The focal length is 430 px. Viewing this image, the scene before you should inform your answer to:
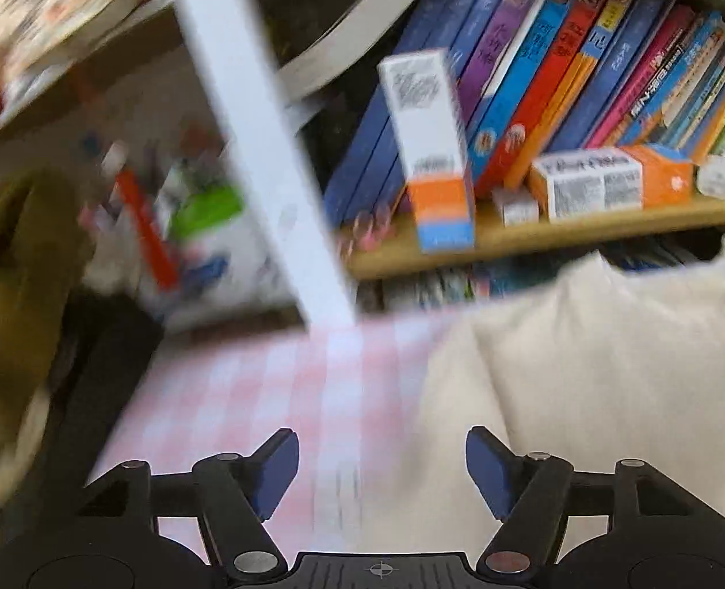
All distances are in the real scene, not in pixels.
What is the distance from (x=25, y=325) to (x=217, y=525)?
25.9 cm

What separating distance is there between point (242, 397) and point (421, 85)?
0.237m

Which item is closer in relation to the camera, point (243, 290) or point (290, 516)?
point (290, 516)

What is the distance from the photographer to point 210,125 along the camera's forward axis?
1.516 feet

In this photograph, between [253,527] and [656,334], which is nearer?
[253,527]

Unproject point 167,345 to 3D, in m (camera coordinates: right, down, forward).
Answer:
(-0.170, 0.042, 0.345)

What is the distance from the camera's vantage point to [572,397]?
19.3cm

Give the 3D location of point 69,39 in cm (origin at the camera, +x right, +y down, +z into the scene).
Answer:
(-26.7, -23.8, 27.1)

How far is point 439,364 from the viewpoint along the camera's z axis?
0.239 metres

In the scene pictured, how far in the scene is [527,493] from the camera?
0.251ft

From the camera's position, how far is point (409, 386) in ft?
0.765

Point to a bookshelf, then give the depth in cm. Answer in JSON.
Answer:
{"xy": [584, 224], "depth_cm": 31.0}

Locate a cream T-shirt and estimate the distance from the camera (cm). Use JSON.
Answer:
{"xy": [641, 374], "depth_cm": 18.8}

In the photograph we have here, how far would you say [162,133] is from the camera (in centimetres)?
48.4

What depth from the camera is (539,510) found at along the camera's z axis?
0.228ft

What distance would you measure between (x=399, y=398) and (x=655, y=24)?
0.384 m

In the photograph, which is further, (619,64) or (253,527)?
(619,64)

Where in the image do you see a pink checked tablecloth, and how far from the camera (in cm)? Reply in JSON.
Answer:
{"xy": [267, 385], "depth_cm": 26.6}

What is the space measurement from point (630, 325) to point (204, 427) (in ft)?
0.884

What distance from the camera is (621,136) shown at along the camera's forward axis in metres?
0.318
